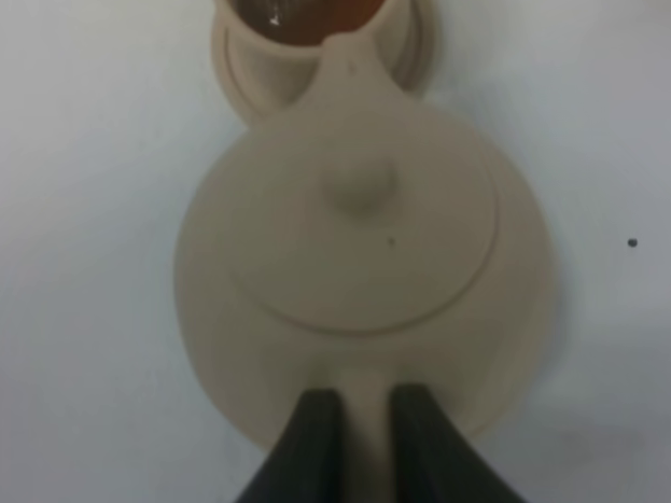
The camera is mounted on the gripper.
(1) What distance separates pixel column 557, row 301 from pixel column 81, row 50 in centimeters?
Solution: Approx. 17.5 centimeters
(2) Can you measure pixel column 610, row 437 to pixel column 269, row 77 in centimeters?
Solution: Approx. 14.8 centimeters
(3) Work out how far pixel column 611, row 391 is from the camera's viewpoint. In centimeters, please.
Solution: Approx. 19.6 centimeters
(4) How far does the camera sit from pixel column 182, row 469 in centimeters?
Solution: Approx. 20.0 centimeters
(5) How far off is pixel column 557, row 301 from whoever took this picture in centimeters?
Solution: Approx. 20.0 centimeters
